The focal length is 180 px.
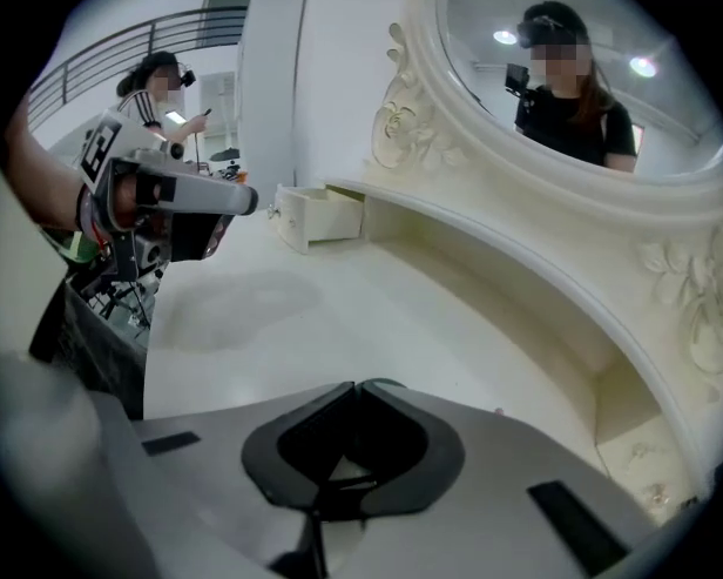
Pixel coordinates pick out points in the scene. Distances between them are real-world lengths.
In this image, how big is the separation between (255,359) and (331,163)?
633 millimetres

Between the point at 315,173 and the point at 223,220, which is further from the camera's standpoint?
the point at 315,173

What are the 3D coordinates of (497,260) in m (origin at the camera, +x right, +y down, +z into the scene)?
(0.185, -0.041, 0.207)

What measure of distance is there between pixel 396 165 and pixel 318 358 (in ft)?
1.117

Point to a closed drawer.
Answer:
(643, 457)

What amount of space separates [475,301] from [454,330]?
6.5 cm

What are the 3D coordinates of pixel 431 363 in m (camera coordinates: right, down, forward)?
(0.055, 0.058, 0.128)

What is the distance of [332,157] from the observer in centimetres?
51.4

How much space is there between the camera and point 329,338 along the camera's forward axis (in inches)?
5.56

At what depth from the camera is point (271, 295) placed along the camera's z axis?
0.176 m

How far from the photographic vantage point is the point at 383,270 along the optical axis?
0.735 feet

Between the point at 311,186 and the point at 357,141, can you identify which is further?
the point at 311,186

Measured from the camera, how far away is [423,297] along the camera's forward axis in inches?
7.46

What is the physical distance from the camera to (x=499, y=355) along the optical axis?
0.134 m

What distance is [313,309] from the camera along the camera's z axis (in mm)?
165

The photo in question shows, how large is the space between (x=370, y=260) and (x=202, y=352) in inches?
8.56

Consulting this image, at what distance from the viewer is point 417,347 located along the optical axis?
139 millimetres

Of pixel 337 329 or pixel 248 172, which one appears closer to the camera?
pixel 337 329
